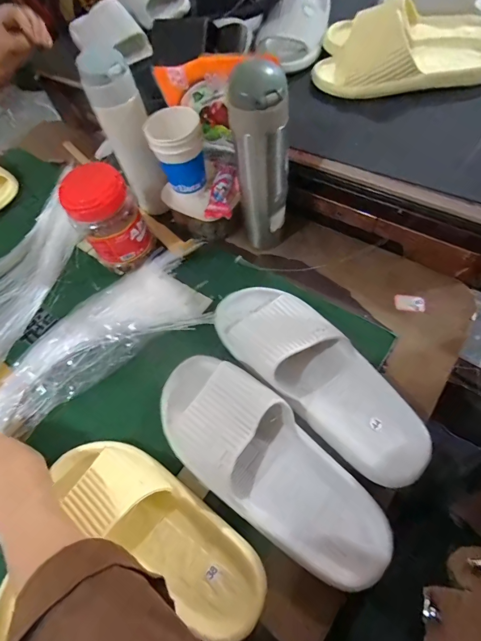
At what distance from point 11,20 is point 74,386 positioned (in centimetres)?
64.2

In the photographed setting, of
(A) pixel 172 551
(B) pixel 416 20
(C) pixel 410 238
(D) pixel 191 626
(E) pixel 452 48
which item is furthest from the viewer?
(B) pixel 416 20

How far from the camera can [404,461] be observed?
1.096 ft

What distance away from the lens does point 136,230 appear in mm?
478

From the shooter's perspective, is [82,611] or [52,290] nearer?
[82,611]

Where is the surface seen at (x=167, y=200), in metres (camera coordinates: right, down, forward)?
(-0.109, -0.181, 0.501)

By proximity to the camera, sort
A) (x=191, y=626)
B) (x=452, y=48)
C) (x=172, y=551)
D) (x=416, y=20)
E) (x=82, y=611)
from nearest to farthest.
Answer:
(x=82, y=611)
(x=191, y=626)
(x=172, y=551)
(x=452, y=48)
(x=416, y=20)

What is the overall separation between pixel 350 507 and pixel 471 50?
66.0 cm

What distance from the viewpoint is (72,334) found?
0.447 meters

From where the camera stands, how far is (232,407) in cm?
33.8

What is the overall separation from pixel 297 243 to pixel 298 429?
0.293 meters

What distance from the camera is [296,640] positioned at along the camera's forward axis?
0.967 feet

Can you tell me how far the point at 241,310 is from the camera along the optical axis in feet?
1.427

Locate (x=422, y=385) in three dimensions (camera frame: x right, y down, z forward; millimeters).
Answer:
(214, 76, 394)

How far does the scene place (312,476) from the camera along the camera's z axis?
13.11 inches

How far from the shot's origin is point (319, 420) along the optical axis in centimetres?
36.0

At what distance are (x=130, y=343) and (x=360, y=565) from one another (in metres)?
0.335

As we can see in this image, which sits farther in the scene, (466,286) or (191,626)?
(466,286)

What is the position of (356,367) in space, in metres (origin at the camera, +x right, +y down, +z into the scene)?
(0.133, 0.054, 0.381)

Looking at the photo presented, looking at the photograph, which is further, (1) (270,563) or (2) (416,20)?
(2) (416,20)

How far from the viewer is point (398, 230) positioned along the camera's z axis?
45.9 centimetres

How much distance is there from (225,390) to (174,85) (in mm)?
391

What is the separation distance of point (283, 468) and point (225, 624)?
134 mm
